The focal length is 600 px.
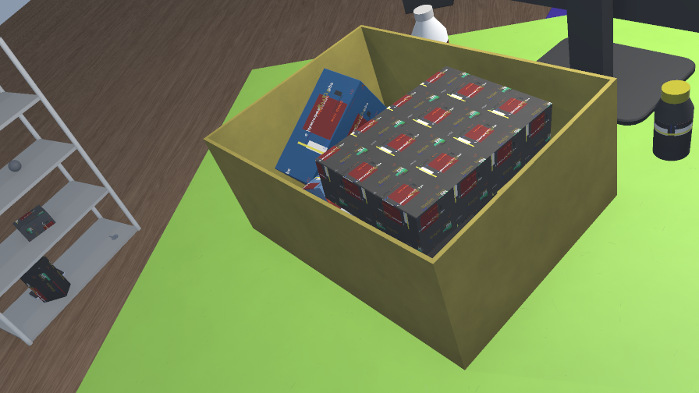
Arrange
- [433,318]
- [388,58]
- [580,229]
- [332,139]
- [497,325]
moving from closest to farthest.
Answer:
[433,318] → [497,325] → [580,229] → [332,139] → [388,58]

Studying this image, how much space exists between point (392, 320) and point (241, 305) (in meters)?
0.213

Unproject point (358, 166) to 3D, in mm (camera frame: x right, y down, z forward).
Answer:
(10, -32, 642)

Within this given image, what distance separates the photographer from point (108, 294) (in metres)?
2.245

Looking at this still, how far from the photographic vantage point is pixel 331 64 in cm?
88.0

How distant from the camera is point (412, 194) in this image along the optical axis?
59.5 cm

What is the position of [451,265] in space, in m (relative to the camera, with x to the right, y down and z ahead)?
(0.091, 0.062, 0.534)

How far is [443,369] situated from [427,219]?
0.168 metres

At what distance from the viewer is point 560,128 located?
727mm

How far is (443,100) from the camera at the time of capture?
2.303 ft

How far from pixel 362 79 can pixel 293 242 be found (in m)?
0.299

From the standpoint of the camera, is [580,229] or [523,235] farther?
[580,229]

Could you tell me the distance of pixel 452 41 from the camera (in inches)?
44.41

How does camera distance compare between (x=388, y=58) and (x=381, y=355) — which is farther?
(x=388, y=58)

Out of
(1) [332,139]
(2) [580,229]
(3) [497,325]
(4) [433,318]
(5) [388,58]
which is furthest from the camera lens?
(5) [388,58]

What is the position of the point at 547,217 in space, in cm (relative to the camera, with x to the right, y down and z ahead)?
(20.8, 2.3, 62.9)

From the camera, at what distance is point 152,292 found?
85.1cm

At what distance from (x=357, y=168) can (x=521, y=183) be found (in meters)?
0.171

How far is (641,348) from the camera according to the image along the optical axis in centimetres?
58.5

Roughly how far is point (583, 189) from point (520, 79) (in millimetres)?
156

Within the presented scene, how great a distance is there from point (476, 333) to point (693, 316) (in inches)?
8.39

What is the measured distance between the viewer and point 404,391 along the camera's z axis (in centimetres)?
62.4
